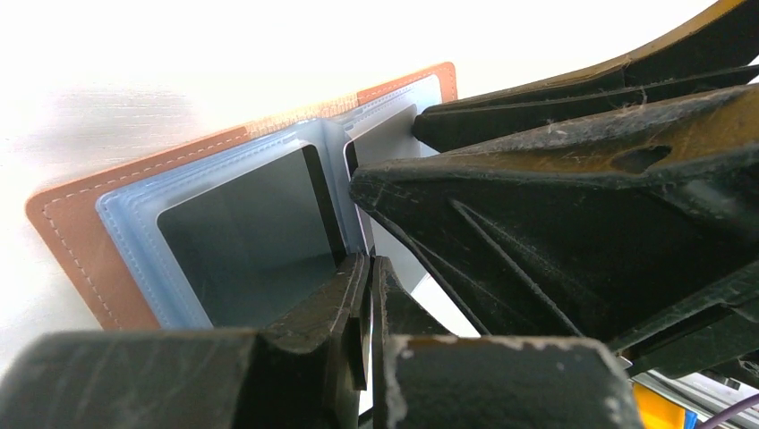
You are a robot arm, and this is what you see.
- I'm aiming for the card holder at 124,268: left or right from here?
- Hmm, left.
